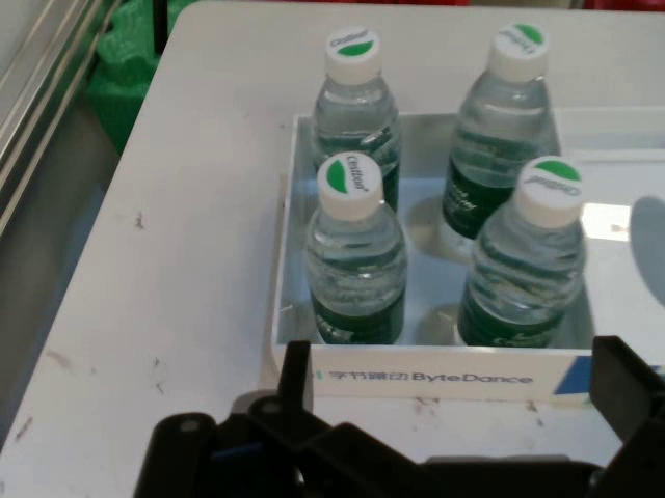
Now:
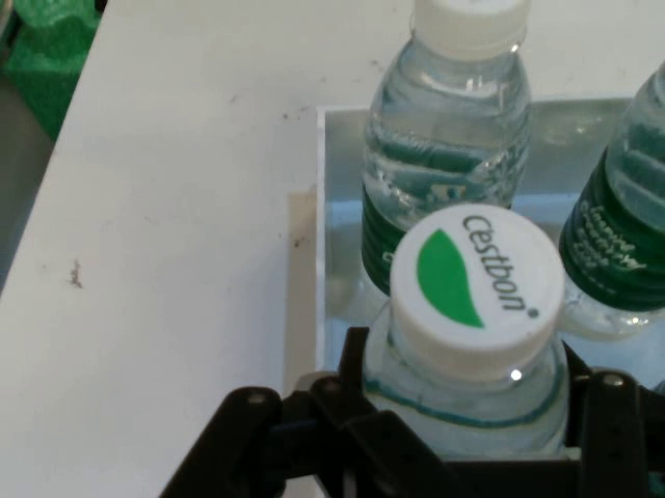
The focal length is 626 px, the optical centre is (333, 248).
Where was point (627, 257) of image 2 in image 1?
[466, 202]
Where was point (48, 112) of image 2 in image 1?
[114, 126]
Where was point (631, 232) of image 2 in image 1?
[465, 186]
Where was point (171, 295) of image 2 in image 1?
[201, 235]
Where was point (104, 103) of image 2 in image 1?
[161, 115]
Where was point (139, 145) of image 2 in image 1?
[184, 143]
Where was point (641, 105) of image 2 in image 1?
[460, 113]
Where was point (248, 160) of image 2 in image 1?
[256, 153]
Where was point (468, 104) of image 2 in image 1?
[357, 108]
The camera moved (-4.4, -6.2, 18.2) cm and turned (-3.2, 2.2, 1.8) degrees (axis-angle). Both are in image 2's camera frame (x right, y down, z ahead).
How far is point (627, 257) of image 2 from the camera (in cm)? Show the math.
In image 1: (466, 202)
Lens distortion: small
Without the rotation = (466, 202) rotated by (3.2, -2.2, -1.8) degrees = (440, 163)
Parallax in x = 440 - 627 = -187 px
Pixels from centre = 440 - 333 = 107 px
Depth = (focal length · move right - pixels from centre · move ahead) / parallax = (626 · (-4.4) - 107 · 18.2) / (-187) = (-2754.4 - 1947.4) / (-187) = -4701.8 / (-187) = 25.1 cm
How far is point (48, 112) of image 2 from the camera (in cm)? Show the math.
In image 1: (114, 126)
Lens distortion: small
Without the rotation = (114, 126) rotated by (3.2, -2.2, -1.8) degrees = (79, 95)
Parallax in x = 79 - 48 = 31 px
Pixels from centre = 79 - 333 = -254 px
Depth = (focal length · move right - pixels from centre · move ahead) / parallax = (626 · (-4.4) - (-254) · 18.2) / 31 = (-2754.4 - (-4622.8)) / 31 = 1868.4 / 31 = 60.3 cm
